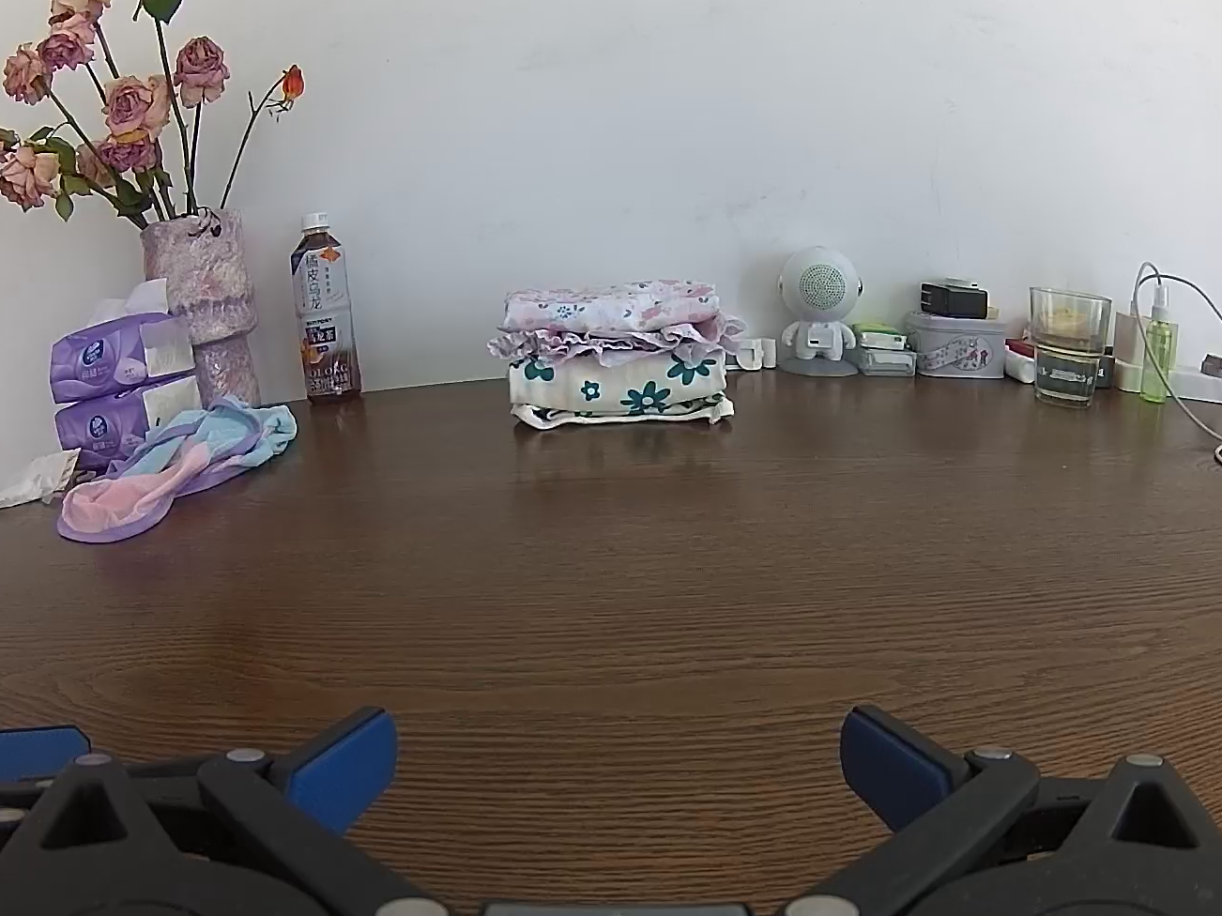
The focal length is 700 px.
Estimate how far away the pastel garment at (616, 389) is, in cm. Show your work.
Real size ≈ 16.3 cm
Opposite edges: (509, 393), (724, 386)
Size in the image = √((724 − 509)² + (393 − 386)²) = 215 px
Depth = focal length × real size / size in the image = 700 × 16.3 / 215 = 53.1 cm
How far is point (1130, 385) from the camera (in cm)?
60.4
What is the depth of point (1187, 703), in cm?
18.2
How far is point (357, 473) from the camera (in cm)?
46.9
